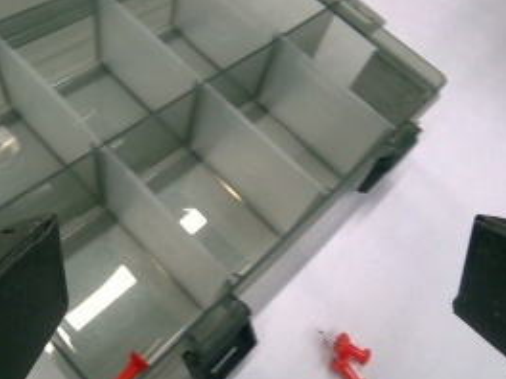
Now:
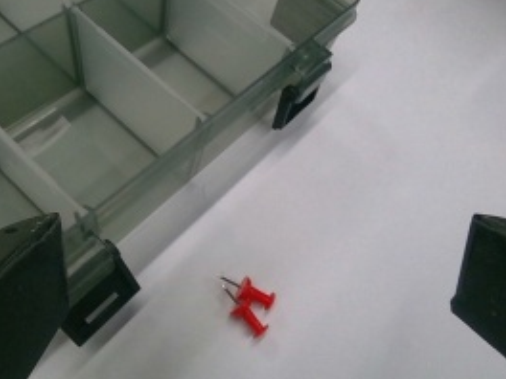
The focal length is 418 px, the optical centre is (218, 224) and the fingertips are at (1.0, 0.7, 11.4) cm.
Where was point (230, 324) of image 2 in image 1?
[329, 377]
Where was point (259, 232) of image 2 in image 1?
[351, 290]
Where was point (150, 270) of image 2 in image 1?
[257, 324]
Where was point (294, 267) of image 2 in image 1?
[383, 323]
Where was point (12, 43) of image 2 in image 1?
[155, 117]
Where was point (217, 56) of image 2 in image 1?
[313, 125]
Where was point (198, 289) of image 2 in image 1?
[300, 343]
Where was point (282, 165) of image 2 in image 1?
[366, 226]
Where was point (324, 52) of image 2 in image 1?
[415, 129]
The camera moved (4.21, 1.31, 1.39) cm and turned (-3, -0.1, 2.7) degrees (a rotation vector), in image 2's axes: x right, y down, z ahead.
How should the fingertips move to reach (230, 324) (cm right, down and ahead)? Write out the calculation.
Same point in image 1: (329, 377)
Lens distortion: small
With the camera's turn undone = (329, 377) rotated by (3, 0.1, -2.7) degrees = (334, 347)
Parallax in x = 334 − 230 = 104 px
Pixels from centre = 334 − 218 = 116 px
Depth = (focal length × move right − pixels from centre × move ahead) / parallax = (418 × 4.21 − 116 × 1.39) / 104 = (1759.78 − 161.24) / 104 = 1598.54 / 104 = 15.4 cm
Right of the camera = (x − centre x) × depth / focal length = (230 − 218) × 15.4 / 418 = 0.4 cm
Down from the camera = (y − centre y) × depth / focal length = (324 − 224) × 15.4 / 418 = 3.7 cm
From the fingertips = (right, down, depth) − fingertips = (0.4, 3.7, 15.4) − (1.0, 0.7, 11.4) = (-0.6, 3.0, 4.0) cm
If I closed now, would that point be between the fingertips? no
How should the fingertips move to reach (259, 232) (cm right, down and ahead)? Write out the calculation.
Same point in image 1: (351, 290)
Lens distortion: small
With the camera's turn undone = (351, 290) rotated by (3, 0.1, -2.7) degrees = (353, 261)
Parallax in x = 353 − 259 = 94 px
Pixels from centre = 353 − 218 = 135 px
Depth = (focal length × move right − pixels from centre × move ahead) / parallax = (418 × 4.21 − 135 × 1.39) / 94 = (1759.78 − 187.65) / 94 = 1572.13 / 94 = 16.7 cm
Right of the camera = (x − centre x) × depth / focal length = (259 − 218) × 16.7 / 418 = 1.6 cm
Down from the camera = (y − centre y) × depth / focal length = (232 − 224) × 16.7 / 418 = 0.3 cm
From the fingertips = (right, down, depth) − fingertips = (1.6, 0.3, 16.7) − (1.0, 0.7, 11.4) = (0.6, -0.4, 5.3) cm
If I closed now, would that point be between the fingertips? no
